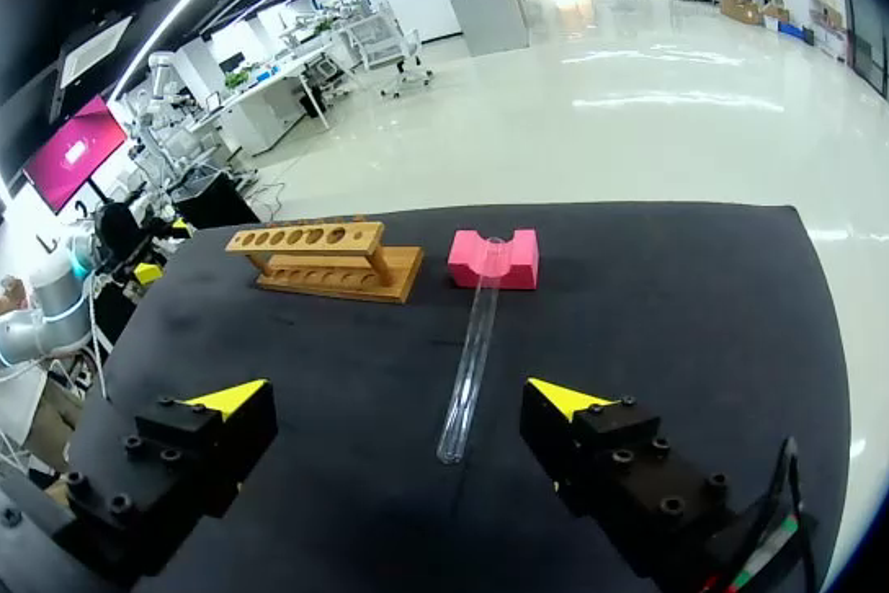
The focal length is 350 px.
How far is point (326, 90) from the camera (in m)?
3.940
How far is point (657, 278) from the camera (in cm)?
25.8
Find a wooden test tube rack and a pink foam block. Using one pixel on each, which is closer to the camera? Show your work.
Wooden test tube rack: pixel (335, 267), depth ≈ 41.5 cm
Pink foam block: pixel (517, 267), depth ≈ 29.2 cm
Depths: 29.2 < 41.5
Closer to the camera: pink foam block
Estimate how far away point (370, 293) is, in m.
0.368
